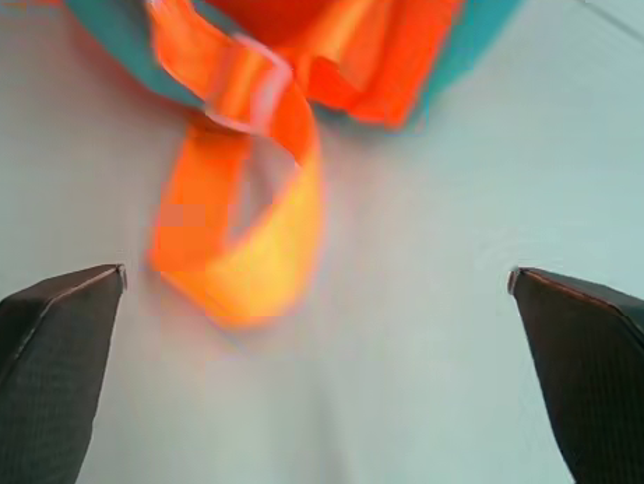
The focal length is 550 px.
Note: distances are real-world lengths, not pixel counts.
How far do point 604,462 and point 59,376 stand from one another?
0.243 ft

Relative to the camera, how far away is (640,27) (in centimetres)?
29.6

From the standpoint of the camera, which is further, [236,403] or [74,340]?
[236,403]

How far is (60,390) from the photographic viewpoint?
7.2 centimetres

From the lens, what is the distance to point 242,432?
0.168 metres

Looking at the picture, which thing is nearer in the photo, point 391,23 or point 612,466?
point 612,466

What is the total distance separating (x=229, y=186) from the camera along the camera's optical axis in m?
0.211

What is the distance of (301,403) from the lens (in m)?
0.176

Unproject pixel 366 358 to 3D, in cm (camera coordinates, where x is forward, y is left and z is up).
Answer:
(18.5, -1.5, -3.9)

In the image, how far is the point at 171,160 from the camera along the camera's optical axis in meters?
0.220

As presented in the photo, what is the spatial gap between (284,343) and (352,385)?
0.087 ft

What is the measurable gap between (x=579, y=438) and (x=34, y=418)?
0.074 metres

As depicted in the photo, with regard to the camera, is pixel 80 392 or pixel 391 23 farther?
pixel 391 23

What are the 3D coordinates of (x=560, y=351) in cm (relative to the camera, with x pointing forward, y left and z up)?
(8.8, -3.7, -1.7)

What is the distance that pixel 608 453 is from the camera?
0.075m

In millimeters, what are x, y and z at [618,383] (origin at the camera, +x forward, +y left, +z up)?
(73, -38, -18)

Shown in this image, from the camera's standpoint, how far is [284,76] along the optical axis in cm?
17.8

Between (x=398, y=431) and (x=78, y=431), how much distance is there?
0.117m

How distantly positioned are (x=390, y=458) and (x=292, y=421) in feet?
0.105

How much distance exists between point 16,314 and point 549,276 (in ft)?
0.274

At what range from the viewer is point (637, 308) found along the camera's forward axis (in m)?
0.075
